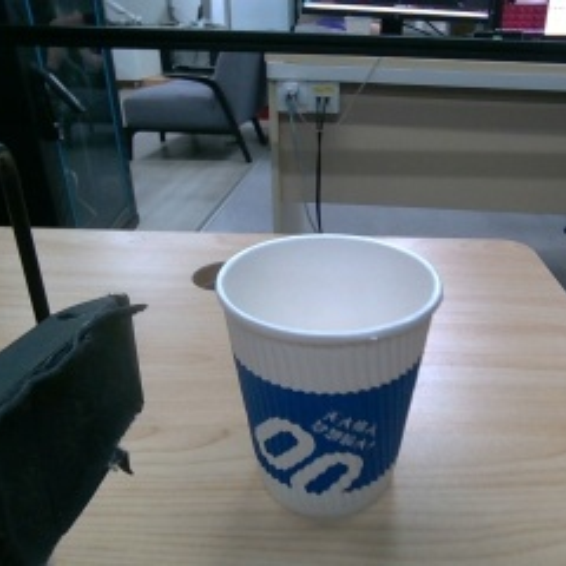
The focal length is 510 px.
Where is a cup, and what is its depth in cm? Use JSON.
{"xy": [326, 373], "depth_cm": 15.7}
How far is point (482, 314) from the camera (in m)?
0.343
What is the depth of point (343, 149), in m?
1.485
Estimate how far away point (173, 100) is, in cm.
305.6
